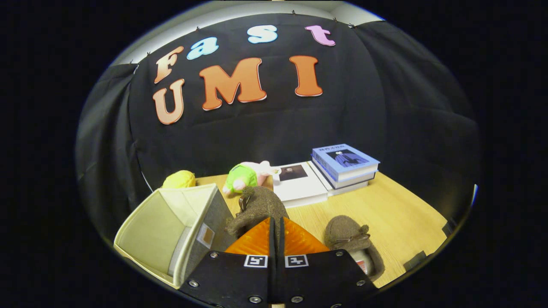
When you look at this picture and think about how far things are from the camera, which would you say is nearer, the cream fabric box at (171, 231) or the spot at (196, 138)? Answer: Should be the cream fabric box at (171, 231).
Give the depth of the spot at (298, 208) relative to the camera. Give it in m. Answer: About 0.383 meters.
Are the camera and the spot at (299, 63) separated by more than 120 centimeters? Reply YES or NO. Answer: NO
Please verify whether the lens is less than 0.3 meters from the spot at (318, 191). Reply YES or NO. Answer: NO
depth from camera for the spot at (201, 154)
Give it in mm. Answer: Looks like 741 millimeters.
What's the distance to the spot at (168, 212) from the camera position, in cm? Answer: Its depth is about 26.0 centimeters.
